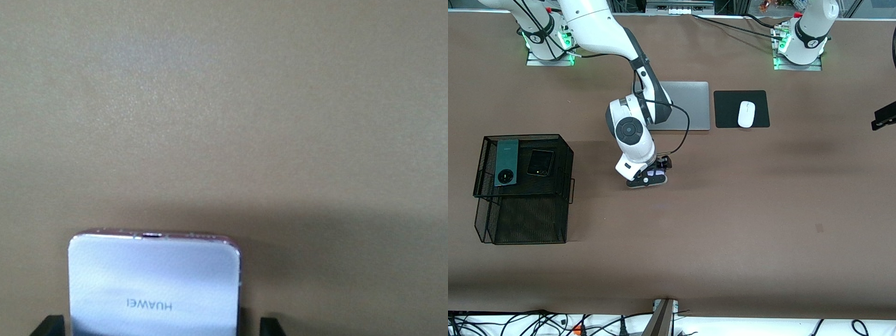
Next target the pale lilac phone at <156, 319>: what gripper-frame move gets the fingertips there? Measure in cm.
0.3 cm to the left; 1.3 cm up; 2.1 cm back
